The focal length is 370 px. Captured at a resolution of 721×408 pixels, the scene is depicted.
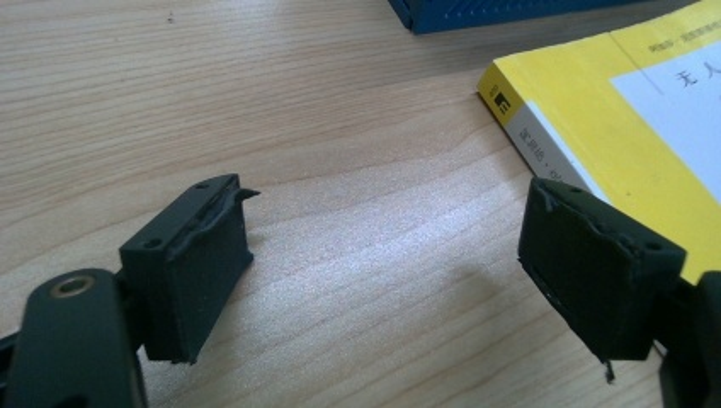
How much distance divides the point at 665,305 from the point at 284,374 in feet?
0.261

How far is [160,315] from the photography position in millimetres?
62

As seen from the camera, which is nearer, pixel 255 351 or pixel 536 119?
pixel 255 351

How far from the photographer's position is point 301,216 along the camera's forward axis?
0.110 meters

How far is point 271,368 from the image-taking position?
9.0 cm

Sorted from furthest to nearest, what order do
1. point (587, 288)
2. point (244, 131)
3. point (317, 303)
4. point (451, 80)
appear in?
point (451, 80) → point (244, 131) → point (317, 303) → point (587, 288)

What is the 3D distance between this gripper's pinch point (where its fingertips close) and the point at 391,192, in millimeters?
8

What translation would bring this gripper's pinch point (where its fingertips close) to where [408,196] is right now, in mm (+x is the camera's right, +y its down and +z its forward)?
(6, -4, 7)

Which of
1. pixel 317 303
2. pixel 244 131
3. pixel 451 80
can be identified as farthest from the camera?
pixel 451 80

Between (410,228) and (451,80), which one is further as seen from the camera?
(451,80)

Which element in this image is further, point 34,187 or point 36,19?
point 36,19

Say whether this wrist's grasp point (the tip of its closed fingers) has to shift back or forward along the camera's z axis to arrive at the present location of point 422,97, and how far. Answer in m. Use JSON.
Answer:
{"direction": "forward", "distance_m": 0.028}

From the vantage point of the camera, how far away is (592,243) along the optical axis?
0.071 metres

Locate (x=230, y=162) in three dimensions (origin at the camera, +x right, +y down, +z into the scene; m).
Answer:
(-0.040, -0.013, 0.114)

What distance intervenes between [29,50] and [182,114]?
0.057 metres

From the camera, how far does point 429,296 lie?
0.341 ft

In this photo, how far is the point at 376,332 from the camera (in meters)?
0.097

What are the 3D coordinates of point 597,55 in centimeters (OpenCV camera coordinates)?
(9.1, -5.7, 14.0)

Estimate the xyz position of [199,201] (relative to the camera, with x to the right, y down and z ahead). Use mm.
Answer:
(-33, -1, 75)

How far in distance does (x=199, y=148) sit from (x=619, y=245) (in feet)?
0.366

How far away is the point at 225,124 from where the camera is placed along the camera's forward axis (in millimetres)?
121

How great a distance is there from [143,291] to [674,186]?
148 millimetres

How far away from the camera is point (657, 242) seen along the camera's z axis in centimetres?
6.5

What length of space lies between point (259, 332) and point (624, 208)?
0.363ft

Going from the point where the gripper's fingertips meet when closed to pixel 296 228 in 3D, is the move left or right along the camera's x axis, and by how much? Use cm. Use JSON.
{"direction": "left", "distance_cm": 2.8}

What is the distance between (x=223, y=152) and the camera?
116 mm

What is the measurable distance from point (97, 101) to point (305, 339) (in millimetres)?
100
